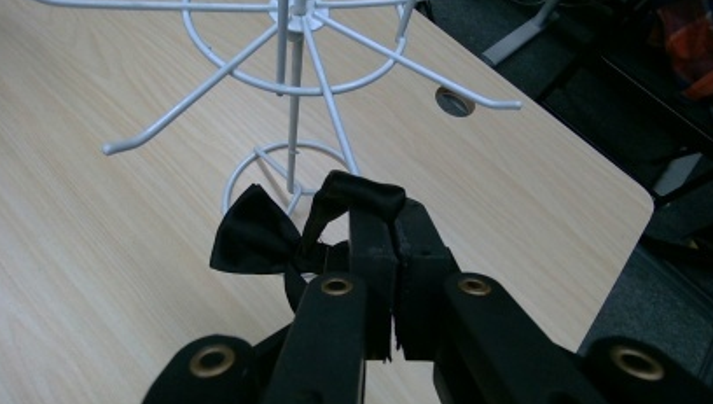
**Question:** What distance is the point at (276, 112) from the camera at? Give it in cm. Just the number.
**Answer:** 39.2

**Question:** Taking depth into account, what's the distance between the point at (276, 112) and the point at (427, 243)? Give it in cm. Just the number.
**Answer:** 33.9

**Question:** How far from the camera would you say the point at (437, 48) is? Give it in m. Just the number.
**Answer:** 0.482

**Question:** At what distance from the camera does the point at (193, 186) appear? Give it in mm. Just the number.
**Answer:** 340

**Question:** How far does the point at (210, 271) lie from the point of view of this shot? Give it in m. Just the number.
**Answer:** 0.311

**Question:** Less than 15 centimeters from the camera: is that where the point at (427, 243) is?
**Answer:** yes

